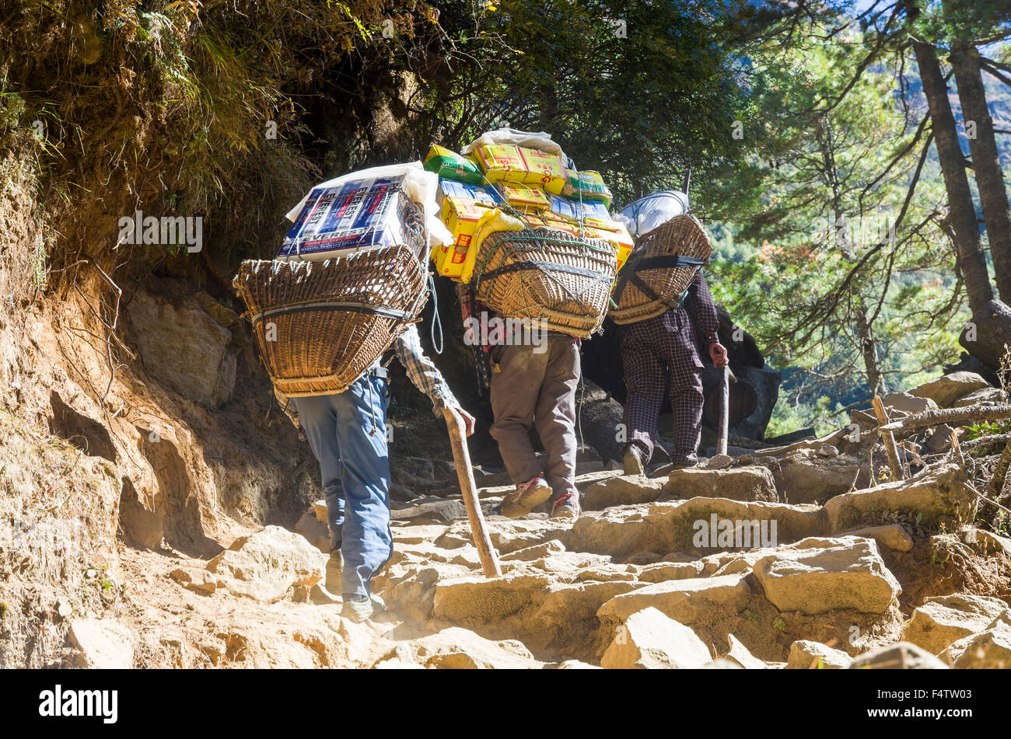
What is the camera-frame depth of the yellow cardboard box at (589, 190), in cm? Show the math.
Edges: (563, 187), (612, 198)
Actual size across the line of sight: about 35.0 cm
Size in the image = sqrt((612 - 563)^2 + (198 - 187)^2) = 50 px
Focal length: about 820 px
Distance = focal length * actual size / size in the image = 820 * 35.0 / 50 = 574.0 cm
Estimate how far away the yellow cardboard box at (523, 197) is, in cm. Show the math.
Edges: (497, 189), (550, 202)
Actual size across the line of sight: about 35.3 cm
Size in the image = sqrt((550 - 497)^2 + (202 - 189)^2) = 55 px
Distance = focal length * actual size / size in the image = 820 * 35.3 / 55 = 526.3 cm
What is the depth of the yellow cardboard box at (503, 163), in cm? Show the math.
Edges: (477, 163), (525, 163)
Actual size across the line of sight: about 30.6 cm
Size in the image = 525 - 477 = 48 px
Distance = focal length * actual size / size in the image = 820 * 30.6 / 48 = 522.8 cm
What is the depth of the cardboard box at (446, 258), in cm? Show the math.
Edges: (452, 244), (452, 279)
Actual size across the line of sight: about 21.8 cm
Size in the image = 279 - 244 = 35 px
Distance = focal length * actual size / size in the image = 820 * 21.8 / 35 = 510.7 cm
